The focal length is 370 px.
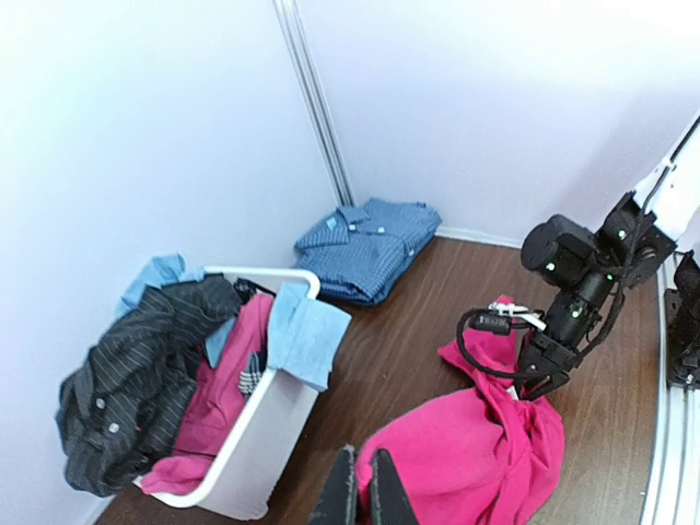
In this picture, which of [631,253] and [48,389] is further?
[48,389]

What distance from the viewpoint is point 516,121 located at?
1.884 ft

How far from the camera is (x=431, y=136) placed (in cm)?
69.3

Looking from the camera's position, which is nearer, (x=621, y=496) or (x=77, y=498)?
(x=621, y=496)

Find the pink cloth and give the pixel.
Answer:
[470,448]

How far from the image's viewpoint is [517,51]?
1.600ft

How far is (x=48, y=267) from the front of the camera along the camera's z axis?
15.16 inches

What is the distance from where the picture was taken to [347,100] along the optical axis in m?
0.738

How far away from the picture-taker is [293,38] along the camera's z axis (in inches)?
26.10

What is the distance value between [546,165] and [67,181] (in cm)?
78.0

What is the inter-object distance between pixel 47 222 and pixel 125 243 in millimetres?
132

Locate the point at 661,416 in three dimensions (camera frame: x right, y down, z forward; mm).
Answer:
(406, 191, 353)

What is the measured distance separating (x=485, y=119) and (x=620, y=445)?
571 millimetres

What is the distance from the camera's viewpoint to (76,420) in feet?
1.079

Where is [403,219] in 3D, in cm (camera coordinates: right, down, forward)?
(9.3, -11.5, 77.1)

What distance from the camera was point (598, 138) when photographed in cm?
50.3

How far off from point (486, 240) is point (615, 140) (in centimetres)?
33.1
